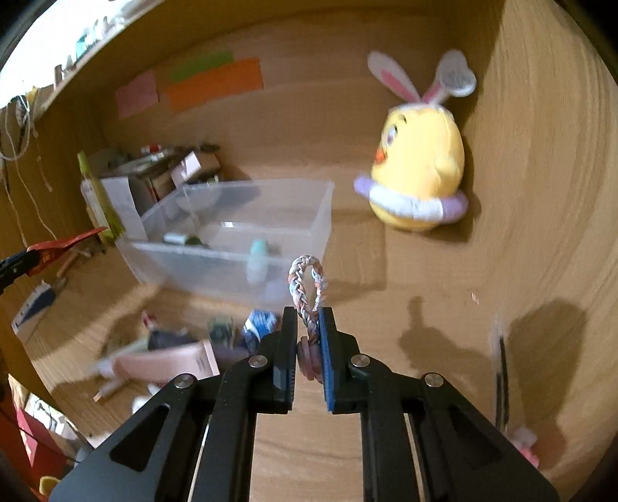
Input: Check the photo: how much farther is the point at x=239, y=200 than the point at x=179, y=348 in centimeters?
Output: Approx. 18.2 centimeters
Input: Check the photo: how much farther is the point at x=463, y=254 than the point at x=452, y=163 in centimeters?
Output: Approx. 8.2 centimeters
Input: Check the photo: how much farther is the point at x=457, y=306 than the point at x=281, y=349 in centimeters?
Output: Approx. 12.5 centimeters
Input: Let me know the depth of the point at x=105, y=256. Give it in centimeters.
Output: Approx. 37.0 centimeters
